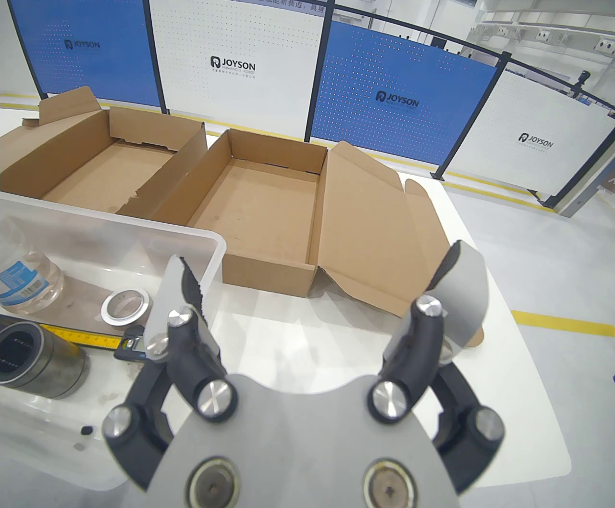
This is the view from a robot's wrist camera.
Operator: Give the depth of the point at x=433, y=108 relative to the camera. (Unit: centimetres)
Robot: Roughly 204.5 centimetres from the viewpoint.
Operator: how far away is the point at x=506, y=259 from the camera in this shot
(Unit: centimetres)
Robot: Approximately 168.4 centimetres.
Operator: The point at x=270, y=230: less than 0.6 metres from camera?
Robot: Yes
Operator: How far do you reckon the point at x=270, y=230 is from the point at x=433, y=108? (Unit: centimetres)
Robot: Approximately 239.3 centimetres.
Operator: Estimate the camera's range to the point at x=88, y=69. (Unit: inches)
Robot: Approximately 80.3 inches.
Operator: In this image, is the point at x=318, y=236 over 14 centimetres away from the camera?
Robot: Yes
